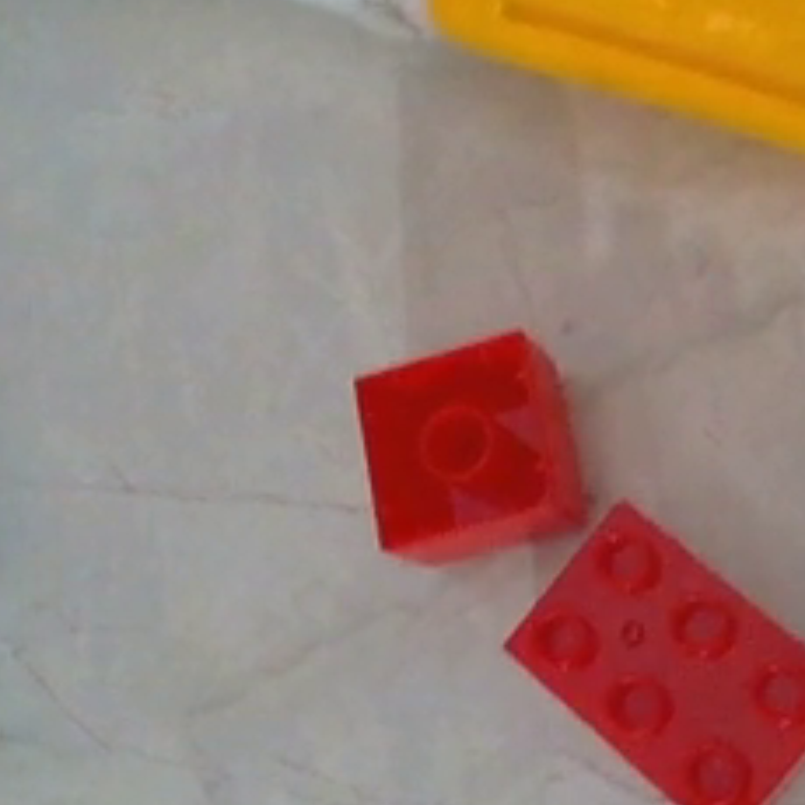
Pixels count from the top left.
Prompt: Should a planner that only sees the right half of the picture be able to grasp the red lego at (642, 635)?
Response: yes

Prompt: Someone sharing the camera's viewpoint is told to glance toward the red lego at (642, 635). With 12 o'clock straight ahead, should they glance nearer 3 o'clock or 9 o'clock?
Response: 3 o'clock

